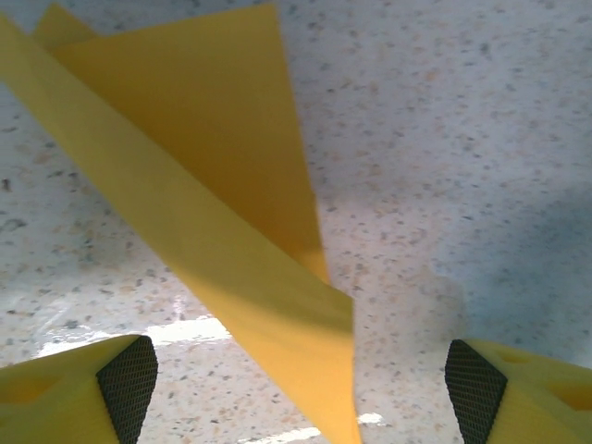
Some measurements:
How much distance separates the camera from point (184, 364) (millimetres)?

135 millimetres

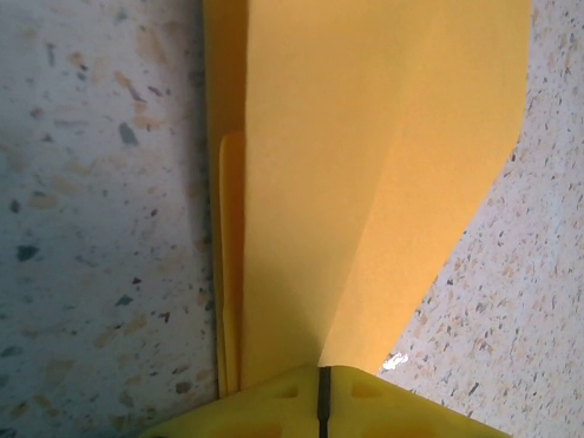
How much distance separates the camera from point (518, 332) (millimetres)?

153 millimetres

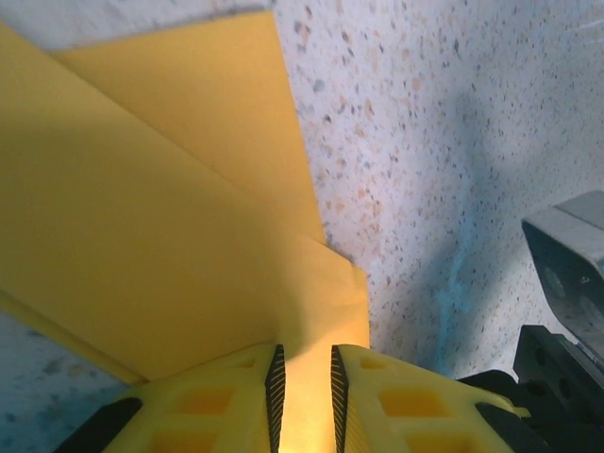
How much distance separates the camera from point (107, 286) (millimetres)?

63 millimetres

